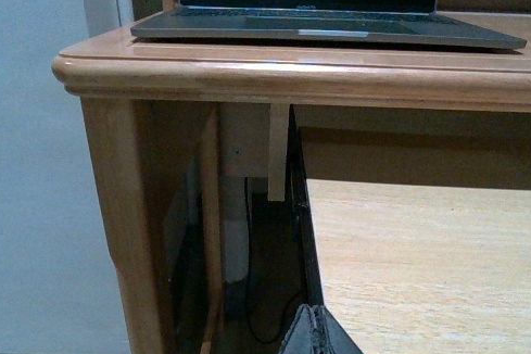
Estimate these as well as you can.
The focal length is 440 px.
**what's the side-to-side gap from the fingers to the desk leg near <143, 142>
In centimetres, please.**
Should be 10.3 cm to the left.

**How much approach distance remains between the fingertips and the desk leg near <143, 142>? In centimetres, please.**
23.1 cm from the fingertips.

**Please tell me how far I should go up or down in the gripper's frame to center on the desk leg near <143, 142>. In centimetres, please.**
It's 3.4 cm down in the gripper's frame.

